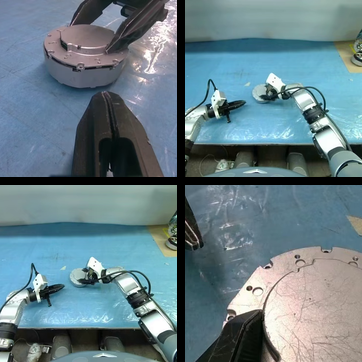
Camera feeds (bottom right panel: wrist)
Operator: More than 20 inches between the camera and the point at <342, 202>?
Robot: No
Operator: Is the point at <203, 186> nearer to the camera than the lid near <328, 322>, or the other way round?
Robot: Going with the lid near <328, 322>.
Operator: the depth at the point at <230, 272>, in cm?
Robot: Looks like 17.7 centimetres.
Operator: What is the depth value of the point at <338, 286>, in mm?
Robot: The camera is 102 millimetres from the point at <338, 286>.
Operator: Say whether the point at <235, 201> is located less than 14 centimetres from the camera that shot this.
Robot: No
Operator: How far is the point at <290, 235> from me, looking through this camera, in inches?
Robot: 7.7 inches, roughly.
